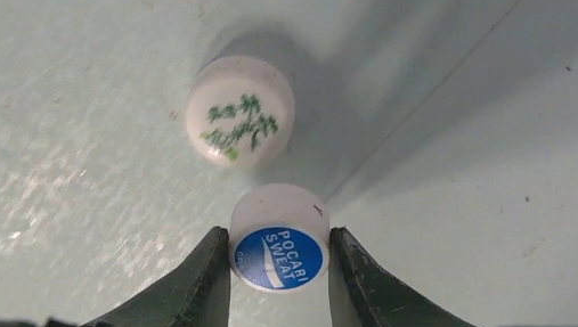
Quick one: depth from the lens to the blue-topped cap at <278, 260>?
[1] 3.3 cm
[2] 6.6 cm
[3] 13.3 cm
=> [3] 13.3 cm
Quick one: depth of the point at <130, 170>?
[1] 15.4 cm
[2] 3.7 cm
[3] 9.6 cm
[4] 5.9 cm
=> [1] 15.4 cm
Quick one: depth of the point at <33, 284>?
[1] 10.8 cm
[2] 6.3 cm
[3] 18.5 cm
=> [3] 18.5 cm
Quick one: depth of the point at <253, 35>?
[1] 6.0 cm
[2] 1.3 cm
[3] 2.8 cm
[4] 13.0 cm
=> [4] 13.0 cm
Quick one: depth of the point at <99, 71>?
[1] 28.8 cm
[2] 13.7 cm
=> [2] 13.7 cm
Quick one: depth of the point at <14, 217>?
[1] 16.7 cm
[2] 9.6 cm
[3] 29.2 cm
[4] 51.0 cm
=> [1] 16.7 cm
